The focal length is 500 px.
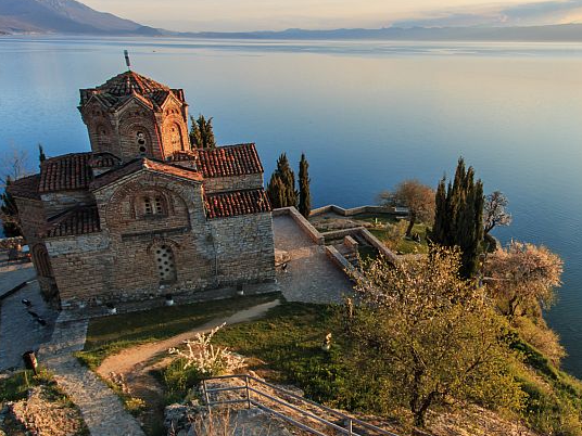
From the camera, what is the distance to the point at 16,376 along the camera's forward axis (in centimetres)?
1742

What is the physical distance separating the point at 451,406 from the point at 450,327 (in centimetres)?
317

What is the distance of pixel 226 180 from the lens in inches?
935

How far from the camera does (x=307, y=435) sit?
11.7 metres

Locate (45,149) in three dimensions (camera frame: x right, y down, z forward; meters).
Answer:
(-27.30, -7.71, 63.61)

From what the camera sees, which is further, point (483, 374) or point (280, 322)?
point (280, 322)

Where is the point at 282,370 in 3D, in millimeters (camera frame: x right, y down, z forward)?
(-190, 5280, 17337)

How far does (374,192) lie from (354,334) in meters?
37.4

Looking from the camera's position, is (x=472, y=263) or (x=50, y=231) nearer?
(x=50, y=231)

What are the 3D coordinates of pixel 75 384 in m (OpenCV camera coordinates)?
(-6.59, 5.29, 17.07)

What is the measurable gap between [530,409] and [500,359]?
5364 millimetres

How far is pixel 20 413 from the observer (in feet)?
48.0

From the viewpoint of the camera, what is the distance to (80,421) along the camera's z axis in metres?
15.0

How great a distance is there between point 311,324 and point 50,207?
1172 cm

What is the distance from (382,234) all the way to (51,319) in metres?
22.0

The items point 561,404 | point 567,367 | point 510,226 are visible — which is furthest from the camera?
point 510,226

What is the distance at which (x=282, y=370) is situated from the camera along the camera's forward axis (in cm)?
1734

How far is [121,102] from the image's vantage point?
21918 millimetres

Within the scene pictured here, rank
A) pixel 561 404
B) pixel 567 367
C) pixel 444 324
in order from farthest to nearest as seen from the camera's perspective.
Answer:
pixel 567 367
pixel 561 404
pixel 444 324

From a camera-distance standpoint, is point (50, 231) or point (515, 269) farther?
point (515, 269)

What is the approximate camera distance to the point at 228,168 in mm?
23724

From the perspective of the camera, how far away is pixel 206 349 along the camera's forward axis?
1728cm

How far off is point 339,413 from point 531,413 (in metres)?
10.6
